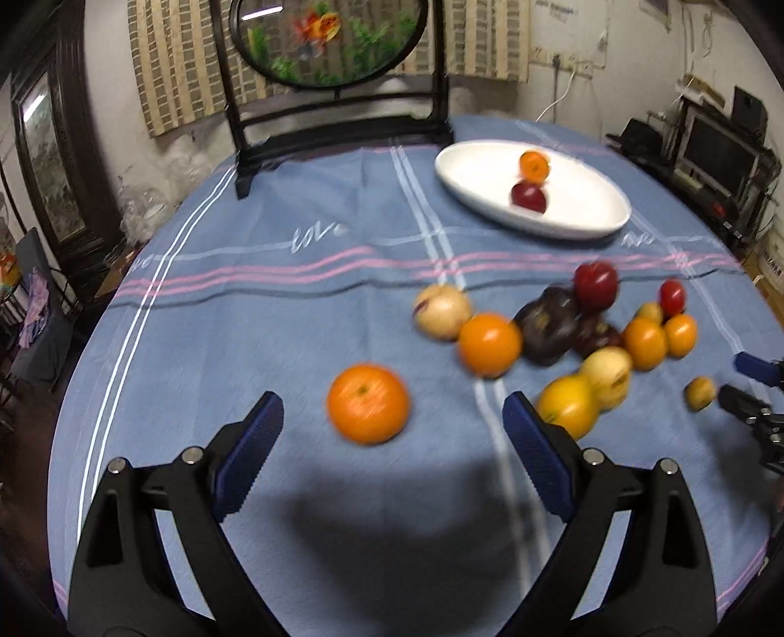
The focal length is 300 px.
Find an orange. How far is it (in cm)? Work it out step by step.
Pixel: (366, 399)
Opposite edges: (345, 369), (391, 437)
Size in pixels = sqrt((391 - 345)**2 + (437 - 369)**2) = 82 px
True size ~ 4.3 cm
Distance from the camera = focal length * true size / size in pixels = 300 * 4.3 / 82 = 15.7 cm
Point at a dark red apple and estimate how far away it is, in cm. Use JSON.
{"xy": [594, 280], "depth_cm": 18.2}
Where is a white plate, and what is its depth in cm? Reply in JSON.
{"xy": [586, 207], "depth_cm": 31.6}
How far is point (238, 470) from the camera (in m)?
0.070
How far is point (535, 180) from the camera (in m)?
0.355
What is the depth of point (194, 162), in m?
0.947
